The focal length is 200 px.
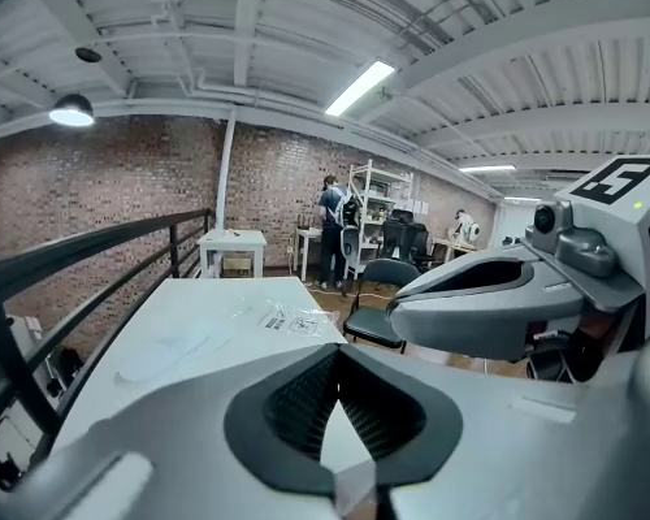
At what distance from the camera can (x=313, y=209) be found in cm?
334.2

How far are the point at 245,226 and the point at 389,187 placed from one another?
2643 mm

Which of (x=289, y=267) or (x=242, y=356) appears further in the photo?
(x=289, y=267)

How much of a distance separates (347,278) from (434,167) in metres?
3.48

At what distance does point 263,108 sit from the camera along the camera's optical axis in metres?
2.57

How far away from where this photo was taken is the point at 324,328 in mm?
565

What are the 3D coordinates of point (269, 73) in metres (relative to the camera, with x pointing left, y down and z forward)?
(0.807, -2.529, 1.996)

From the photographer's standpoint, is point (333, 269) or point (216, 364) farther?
point (333, 269)

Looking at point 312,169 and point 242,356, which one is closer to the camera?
point 242,356

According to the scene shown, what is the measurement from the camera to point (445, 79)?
1.35 metres

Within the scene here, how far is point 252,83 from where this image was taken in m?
2.23

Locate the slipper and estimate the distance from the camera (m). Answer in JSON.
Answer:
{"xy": [168, 342], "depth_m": 0.404}

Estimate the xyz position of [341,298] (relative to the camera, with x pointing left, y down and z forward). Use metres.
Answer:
(-0.211, 0.507, 2.557)

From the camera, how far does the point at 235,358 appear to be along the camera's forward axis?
1.352 feet

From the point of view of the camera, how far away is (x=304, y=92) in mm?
2469

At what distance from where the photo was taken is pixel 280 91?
8.042 feet

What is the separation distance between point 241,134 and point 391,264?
9.660 ft

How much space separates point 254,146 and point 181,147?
1124mm
